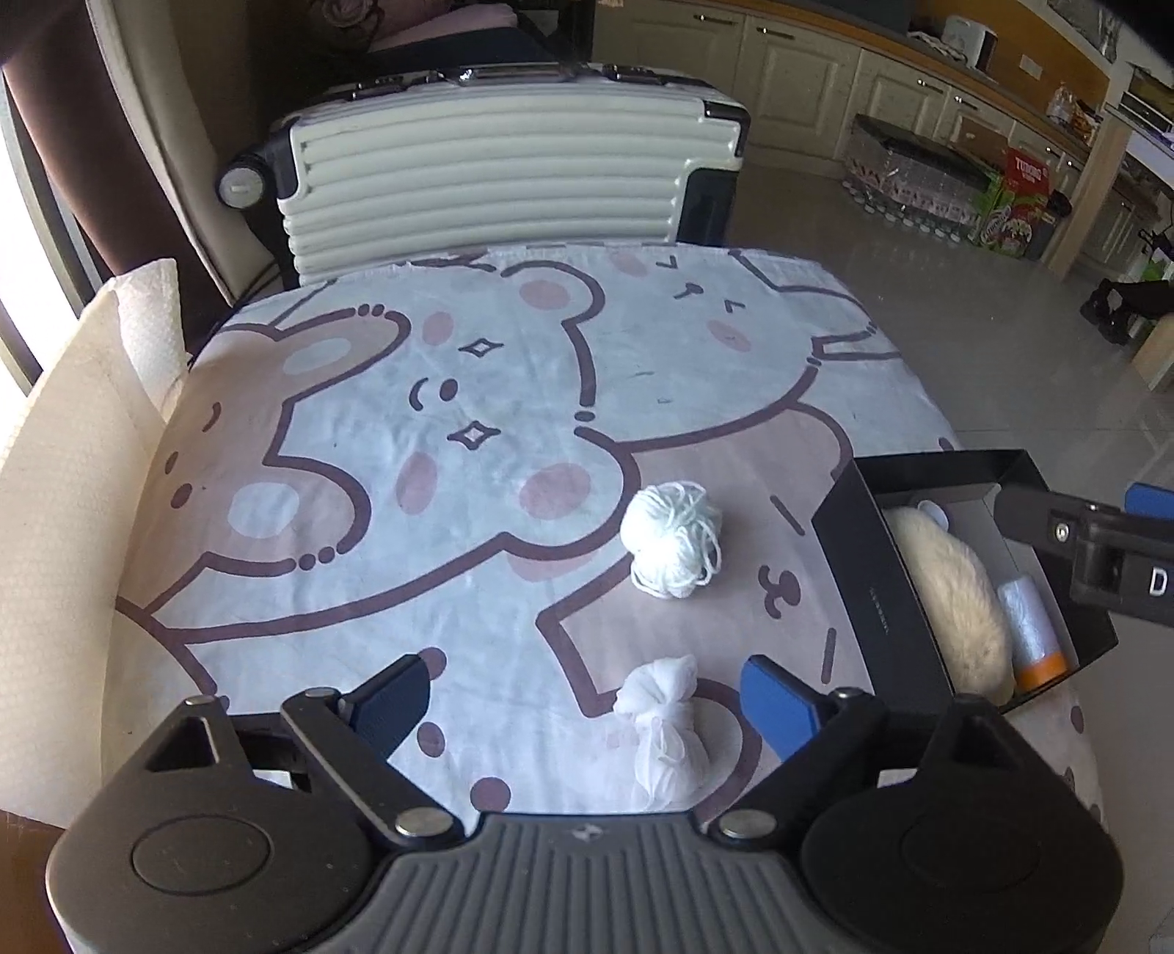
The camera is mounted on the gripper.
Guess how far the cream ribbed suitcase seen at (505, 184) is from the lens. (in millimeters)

Depth: 462mm.

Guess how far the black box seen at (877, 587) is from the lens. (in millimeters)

Depth: 294mm.

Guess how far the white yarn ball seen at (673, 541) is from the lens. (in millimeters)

Depth: 302mm.

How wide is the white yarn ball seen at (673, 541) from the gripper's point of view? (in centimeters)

Close to 6cm.

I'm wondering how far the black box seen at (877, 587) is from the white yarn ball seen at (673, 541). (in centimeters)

My estimate is 13cm.

